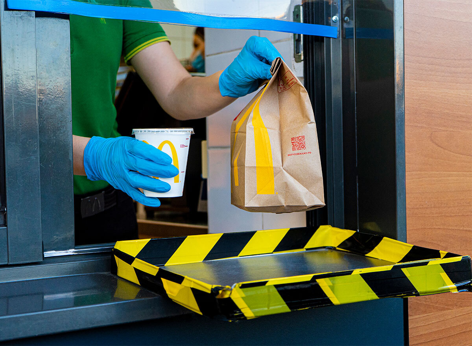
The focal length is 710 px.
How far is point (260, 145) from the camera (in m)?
1.118
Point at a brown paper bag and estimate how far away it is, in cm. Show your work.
Location: (276, 148)
Edge pixels: (274, 212), (279, 58)
Apparent size = √((279 - 274)² + (212 - 58)²) = 154 px
Real size ≈ 24.2 cm
Distance = focal length · real size / apparent size = 710 · 24.2 / 154 = 111.6 cm
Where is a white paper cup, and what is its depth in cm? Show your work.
Location: (173, 150)
Edge pixels: (164, 128), (176, 197)
Apparent size = √((176 - 164)² + (197 - 128)²) = 70 px
Real size ≈ 10.5 cm
Distance = focal length · real size / apparent size = 710 · 10.5 / 70 = 106.5 cm
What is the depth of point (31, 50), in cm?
108.5
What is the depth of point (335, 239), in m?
1.286
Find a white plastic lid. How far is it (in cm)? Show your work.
Location: (165, 131)
Edge pixels: (131, 132), (193, 131)
Apparent size = √((193 - 131)² + (132 - 131)²) = 62 px
Real size ≈ 9.3 cm
Distance = focal length · real size / apparent size = 710 · 9.3 / 62 = 106.5 cm
